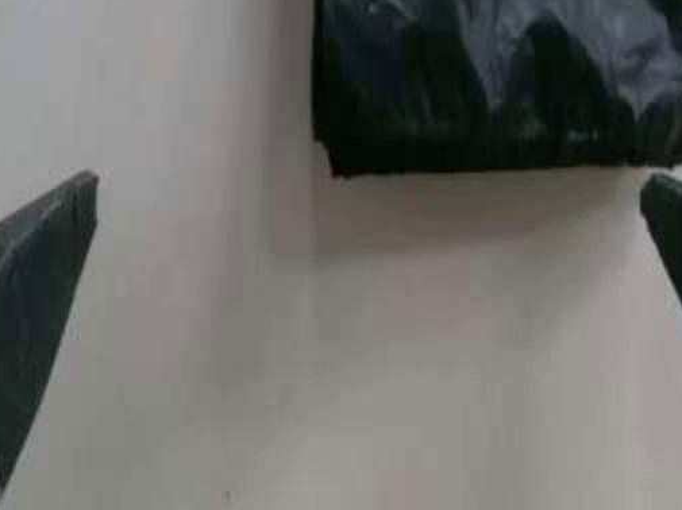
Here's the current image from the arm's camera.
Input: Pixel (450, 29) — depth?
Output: It's roughly 0.455 m from the lens.
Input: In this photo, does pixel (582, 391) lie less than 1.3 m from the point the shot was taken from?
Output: yes
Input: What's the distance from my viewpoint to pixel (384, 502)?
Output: About 0.624 m from the camera.
